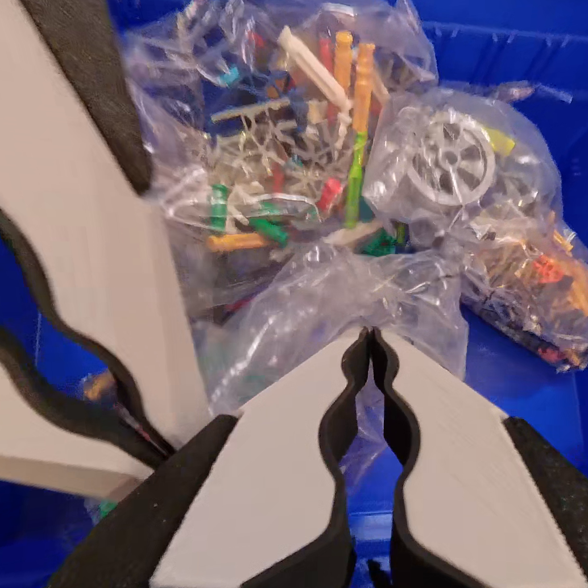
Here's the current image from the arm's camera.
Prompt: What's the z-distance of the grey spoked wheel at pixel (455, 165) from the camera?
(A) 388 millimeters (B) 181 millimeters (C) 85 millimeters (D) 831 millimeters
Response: B

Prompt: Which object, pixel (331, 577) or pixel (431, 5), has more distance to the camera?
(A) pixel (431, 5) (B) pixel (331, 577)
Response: A

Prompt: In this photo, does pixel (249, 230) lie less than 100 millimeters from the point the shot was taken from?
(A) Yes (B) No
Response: B

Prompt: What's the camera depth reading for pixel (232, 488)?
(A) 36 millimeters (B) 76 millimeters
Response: B

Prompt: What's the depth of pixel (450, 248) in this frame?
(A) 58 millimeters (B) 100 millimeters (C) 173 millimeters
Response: C

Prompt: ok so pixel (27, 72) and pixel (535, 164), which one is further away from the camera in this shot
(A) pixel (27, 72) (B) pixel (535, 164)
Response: B

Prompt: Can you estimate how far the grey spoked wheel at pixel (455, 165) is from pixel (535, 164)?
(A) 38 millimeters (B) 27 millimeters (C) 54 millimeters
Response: A

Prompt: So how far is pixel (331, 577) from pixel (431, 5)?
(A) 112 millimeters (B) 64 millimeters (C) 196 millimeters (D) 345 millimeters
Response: C

